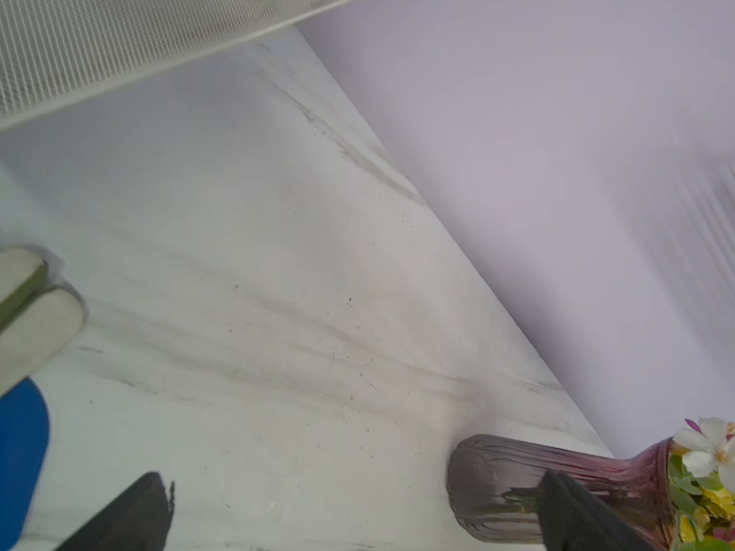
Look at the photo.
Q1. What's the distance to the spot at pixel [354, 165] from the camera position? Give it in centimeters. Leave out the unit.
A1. 50.8

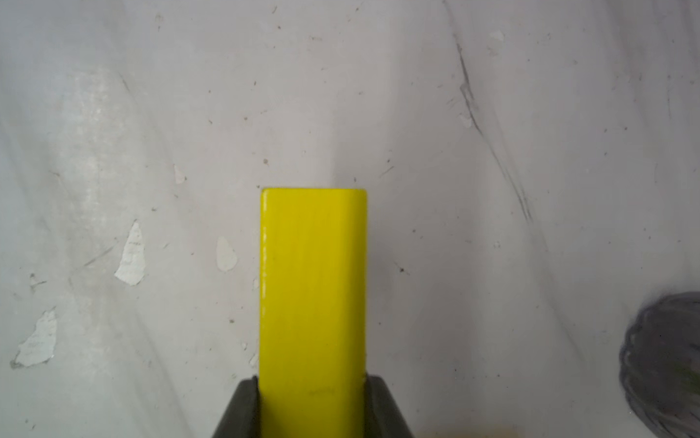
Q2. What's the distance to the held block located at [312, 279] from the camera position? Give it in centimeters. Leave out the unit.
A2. 7.9

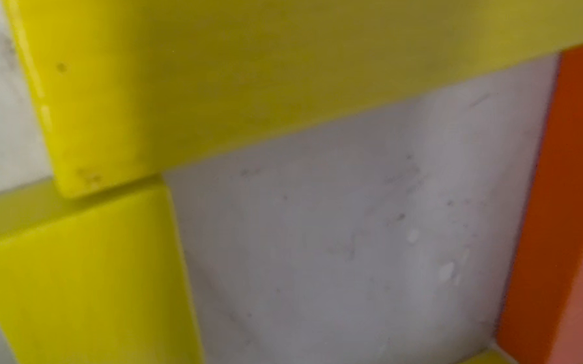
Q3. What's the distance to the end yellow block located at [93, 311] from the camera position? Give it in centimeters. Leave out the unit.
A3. 6.0

